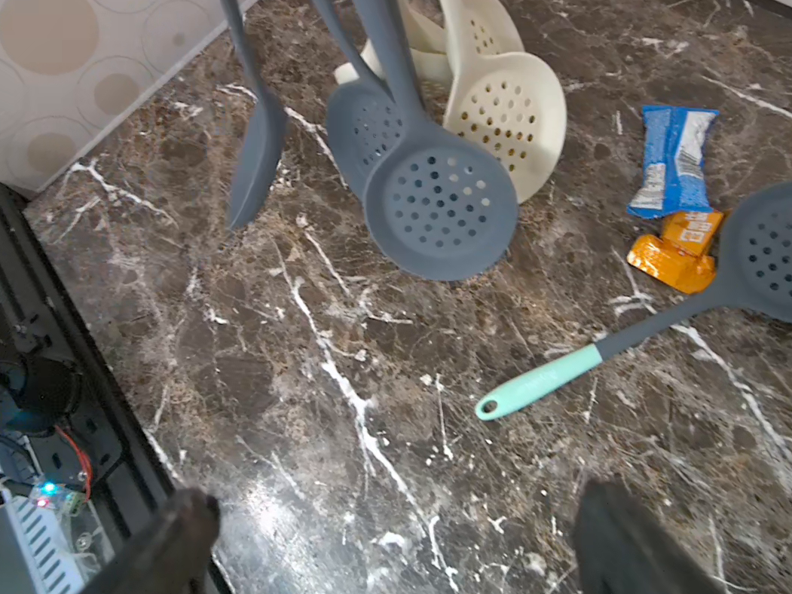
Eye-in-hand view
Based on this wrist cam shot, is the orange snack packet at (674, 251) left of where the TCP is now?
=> no
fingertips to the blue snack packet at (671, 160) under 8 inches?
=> no
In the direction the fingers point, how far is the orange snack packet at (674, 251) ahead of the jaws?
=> 0.306 metres
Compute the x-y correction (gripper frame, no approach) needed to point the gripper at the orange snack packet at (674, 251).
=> right by 0.227 metres / down by 0.120 metres
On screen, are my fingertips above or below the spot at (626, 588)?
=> above
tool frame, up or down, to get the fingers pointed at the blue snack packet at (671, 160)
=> down
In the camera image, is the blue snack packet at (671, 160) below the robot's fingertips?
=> no
